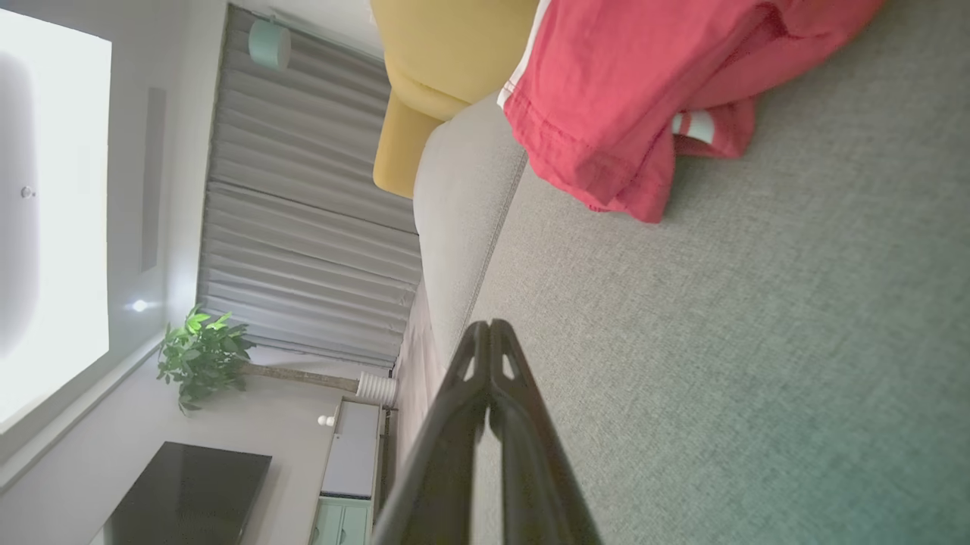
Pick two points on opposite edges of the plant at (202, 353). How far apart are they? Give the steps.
Physical size ≈ 68.8 cm
Endpoints: (187, 316), (217, 390)
Apparent size = √((217 - 187)² + (390 - 316)²) = 80 px
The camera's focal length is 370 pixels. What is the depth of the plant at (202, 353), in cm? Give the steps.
Distance from the camera = focal length · physical size / apparent size = 370 · 68.8 / 80 = 318.2 cm
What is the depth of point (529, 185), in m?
0.36
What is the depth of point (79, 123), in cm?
203.9
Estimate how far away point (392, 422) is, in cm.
332.5
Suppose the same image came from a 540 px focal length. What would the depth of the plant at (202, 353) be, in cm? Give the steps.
Distance from the camera = focal length · physical size / apparent size = 540 · 68.8 / 80 = 464.4 cm
